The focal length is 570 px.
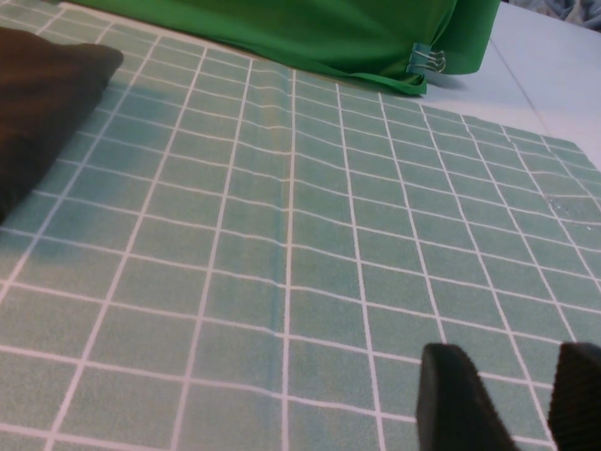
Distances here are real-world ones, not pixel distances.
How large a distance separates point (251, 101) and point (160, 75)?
0.283 feet

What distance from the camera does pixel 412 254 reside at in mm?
409

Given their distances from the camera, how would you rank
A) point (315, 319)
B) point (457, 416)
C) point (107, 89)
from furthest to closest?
point (107, 89) > point (315, 319) > point (457, 416)

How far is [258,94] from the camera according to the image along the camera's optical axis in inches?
22.09

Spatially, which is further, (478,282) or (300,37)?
(300,37)

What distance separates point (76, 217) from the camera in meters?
0.348

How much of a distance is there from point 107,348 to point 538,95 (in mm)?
718

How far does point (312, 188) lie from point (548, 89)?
0.553m

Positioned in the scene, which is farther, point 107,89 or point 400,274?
point 107,89

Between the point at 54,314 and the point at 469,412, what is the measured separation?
0.250 meters

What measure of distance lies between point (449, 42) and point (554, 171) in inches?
7.97

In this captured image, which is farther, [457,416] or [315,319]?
[315,319]

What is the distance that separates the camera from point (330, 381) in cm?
29.9

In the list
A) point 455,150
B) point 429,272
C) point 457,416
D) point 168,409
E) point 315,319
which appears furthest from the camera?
point 455,150

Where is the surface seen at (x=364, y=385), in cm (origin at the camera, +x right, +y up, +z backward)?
(3.4, -8.6, -30.2)

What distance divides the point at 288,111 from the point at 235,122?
0.220 ft

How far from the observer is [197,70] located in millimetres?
566

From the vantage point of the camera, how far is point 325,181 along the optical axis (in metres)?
0.458

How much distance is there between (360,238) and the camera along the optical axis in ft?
1.340

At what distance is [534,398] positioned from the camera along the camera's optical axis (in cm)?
32.7

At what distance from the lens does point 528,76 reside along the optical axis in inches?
33.79

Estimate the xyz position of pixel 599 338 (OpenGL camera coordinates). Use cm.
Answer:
(20.5, -7.8, -38.8)

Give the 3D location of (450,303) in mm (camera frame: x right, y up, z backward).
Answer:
(100, -52, -377)
